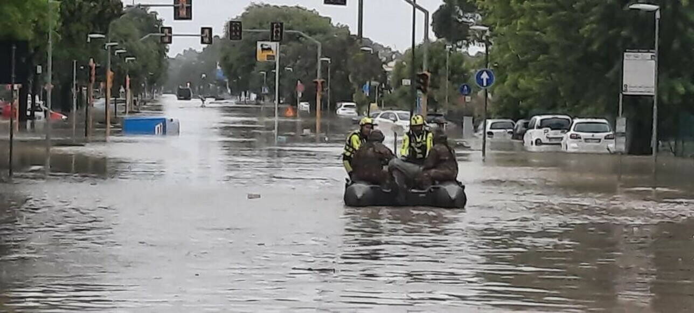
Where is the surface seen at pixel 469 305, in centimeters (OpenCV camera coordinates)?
(111, 136, 1212)

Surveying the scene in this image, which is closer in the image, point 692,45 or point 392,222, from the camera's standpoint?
point 392,222

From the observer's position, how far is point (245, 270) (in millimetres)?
14336

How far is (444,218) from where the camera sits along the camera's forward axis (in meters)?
20.7

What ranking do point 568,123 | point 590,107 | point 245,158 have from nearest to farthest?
point 245,158, point 590,107, point 568,123

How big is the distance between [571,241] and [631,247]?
915mm

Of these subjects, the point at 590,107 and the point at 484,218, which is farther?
the point at 590,107

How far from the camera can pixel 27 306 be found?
11.8 meters

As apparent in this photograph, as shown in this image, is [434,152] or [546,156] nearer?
[434,152]

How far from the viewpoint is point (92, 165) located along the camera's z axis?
111 feet

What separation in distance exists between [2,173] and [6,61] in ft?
8.76

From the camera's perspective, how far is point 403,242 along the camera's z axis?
17359 millimetres

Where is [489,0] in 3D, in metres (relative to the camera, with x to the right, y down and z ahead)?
(5.65, -6.16, 52.62)

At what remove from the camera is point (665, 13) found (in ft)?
142

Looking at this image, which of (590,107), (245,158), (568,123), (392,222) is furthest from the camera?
(568,123)

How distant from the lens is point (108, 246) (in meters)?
16.4

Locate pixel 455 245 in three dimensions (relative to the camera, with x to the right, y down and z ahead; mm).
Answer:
(1402, 1144, 17141)

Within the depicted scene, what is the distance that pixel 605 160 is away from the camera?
138ft

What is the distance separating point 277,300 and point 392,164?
10176 mm

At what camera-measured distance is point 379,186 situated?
875 inches

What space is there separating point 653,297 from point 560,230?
6.67 metres

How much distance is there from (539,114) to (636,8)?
28.3 m

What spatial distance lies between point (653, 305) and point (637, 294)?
0.70m
